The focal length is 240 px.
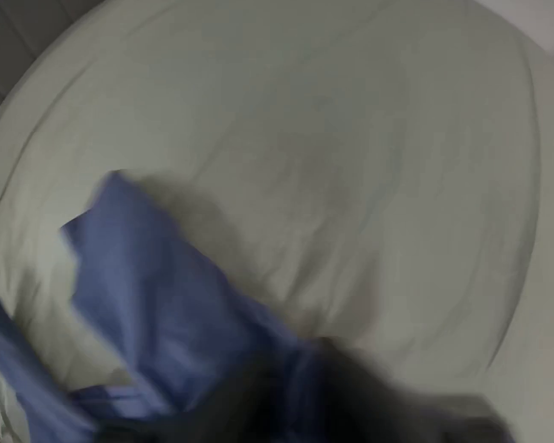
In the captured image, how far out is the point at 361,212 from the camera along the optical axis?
0.408 feet

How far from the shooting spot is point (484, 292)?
0.104 m

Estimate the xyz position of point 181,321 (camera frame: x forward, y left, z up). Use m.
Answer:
(0.107, 0.048, -0.048)

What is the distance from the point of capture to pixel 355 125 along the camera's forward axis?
143mm

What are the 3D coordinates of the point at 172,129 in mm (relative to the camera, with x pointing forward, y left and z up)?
(153, 73, 65)

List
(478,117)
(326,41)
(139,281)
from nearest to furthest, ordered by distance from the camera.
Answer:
(139,281) < (478,117) < (326,41)

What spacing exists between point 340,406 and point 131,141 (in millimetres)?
197

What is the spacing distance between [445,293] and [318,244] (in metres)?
0.077

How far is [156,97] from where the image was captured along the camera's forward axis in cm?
16.7

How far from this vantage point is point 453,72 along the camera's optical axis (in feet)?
0.543

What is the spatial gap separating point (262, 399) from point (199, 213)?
0.098m

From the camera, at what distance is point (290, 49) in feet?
0.573

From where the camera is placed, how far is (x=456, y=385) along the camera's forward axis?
0.089m

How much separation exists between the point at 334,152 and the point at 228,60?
0.126 meters

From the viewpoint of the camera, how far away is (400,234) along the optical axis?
0.119m

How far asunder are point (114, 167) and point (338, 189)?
15.3 cm

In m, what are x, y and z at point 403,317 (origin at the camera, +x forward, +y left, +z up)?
(0.105, -0.064, -0.048)

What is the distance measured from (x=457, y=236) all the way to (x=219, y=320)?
5.51 inches

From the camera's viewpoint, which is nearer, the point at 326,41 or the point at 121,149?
the point at 121,149

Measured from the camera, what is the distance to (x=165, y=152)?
147mm

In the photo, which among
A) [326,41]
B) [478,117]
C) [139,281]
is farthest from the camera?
[326,41]

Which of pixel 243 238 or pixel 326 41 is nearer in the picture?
pixel 243 238
